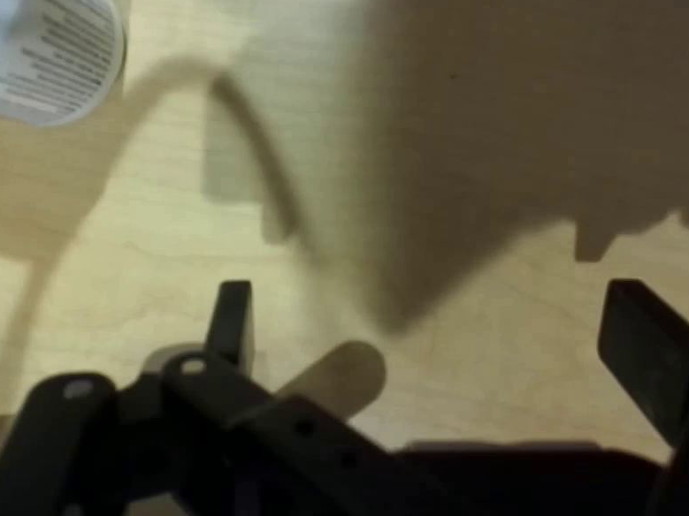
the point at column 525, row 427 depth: 20.1 cm
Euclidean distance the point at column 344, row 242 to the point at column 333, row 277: 1.1 cm
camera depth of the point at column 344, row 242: 19.8 cm
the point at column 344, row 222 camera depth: 19.8 cm
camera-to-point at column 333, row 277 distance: 19.9 cm
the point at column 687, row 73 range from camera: 19.2 cm
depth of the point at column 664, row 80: 19.3 cm
